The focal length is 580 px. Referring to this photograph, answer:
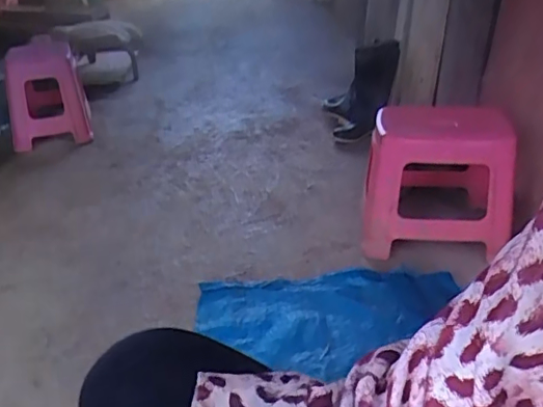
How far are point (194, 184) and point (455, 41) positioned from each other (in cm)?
85.4

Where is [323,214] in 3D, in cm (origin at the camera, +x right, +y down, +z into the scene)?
(14.3, 3.0, 160.1)

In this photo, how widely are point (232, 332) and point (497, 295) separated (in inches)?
37.59

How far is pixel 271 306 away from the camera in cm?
124.0

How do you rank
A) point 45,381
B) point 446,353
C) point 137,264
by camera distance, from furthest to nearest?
point 137,264
point 45,381
point 446,353

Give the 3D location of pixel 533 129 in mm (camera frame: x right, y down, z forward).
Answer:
(583, -166, 1314)

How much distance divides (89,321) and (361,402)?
42.69 inches

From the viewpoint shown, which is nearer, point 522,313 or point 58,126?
point 522,313

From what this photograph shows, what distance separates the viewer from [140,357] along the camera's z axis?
0.438 m

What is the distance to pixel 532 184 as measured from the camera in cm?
135.2

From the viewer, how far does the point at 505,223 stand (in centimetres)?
132.2

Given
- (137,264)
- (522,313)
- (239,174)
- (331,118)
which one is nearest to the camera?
(522,313)

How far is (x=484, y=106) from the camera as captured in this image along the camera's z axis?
4.681ft

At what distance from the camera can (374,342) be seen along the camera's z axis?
3.907 feet

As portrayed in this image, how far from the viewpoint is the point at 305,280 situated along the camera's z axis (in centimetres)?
130.7

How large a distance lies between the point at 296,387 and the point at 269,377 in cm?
2.3

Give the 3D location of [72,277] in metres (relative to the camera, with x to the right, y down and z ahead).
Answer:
(-0.476, 0.177, 1.360)

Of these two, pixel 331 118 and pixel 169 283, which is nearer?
pixel 169 283

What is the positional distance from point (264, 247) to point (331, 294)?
0.297 metres

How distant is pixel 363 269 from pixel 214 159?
86.9cm

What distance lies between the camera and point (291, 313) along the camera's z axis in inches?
47.97

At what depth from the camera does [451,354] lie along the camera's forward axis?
30.7 cm

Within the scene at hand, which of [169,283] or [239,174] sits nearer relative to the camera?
[169,283]
